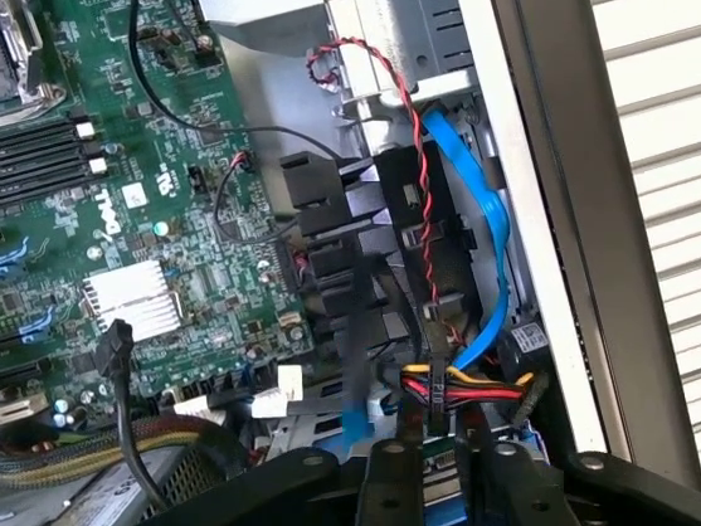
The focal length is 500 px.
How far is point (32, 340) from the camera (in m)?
0.284
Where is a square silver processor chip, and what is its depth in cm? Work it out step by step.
Pixel: (132, 293)
Edges: (95, 314), (170, 292)
Apparent span = √((170 - 95)² + (314 - 292)²) = 78 px
Real span ≈ 4.6 cm
Distance from the camera = focal length · real span / apparent span = 500 · 4.6 / 78 = 29.5 cm
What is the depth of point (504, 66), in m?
0.164
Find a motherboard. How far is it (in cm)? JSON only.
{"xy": [110, 237], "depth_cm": 29.8}
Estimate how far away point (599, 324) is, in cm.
17.3
